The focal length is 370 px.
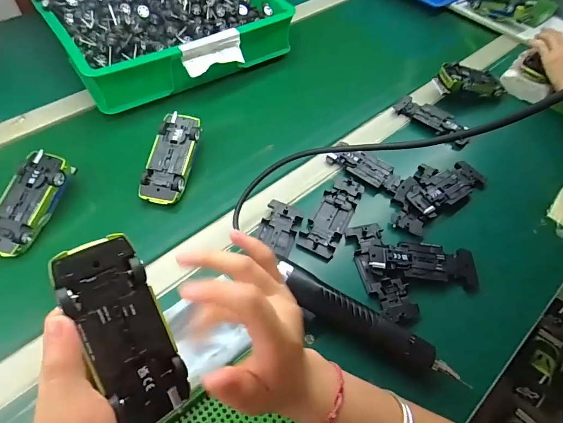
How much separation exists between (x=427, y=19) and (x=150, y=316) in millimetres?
993

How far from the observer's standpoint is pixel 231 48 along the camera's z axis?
1.977ft

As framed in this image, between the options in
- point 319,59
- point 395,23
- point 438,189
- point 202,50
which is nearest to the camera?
point 438,189

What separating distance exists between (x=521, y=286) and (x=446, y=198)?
184 millimetres

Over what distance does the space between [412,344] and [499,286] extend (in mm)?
309

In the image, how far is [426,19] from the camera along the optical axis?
0.936 meters

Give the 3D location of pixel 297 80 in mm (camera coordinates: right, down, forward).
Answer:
(30, -246, 691)

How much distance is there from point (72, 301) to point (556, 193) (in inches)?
25.17

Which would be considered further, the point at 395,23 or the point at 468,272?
the point at 395,23

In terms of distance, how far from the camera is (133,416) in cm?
24.1

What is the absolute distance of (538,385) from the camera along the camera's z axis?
0.575 metres

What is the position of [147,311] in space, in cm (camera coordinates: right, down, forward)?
(-9.2, 6.8, 25.2)

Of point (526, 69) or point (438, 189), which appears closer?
point (438, 189)

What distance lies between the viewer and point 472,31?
2.738 feet

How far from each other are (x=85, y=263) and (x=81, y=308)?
0.090 ft

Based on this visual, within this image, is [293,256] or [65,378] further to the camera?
[293,256]

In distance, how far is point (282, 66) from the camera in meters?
0.712

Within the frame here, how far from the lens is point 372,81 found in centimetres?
71.5

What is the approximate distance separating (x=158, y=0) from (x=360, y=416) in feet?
2.155

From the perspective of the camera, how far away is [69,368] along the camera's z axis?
20.2cm

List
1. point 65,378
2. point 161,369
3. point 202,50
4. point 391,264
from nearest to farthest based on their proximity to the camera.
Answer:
1. point 65,378
2. point 161,369
3. point 391,264
4. point 202,50

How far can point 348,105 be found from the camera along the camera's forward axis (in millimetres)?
636

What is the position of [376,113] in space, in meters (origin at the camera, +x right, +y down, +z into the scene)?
(0.158, -0.163, 0.613)
